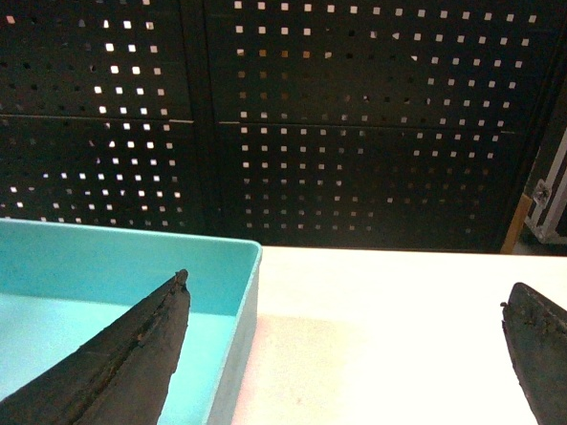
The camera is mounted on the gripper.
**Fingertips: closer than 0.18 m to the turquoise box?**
No

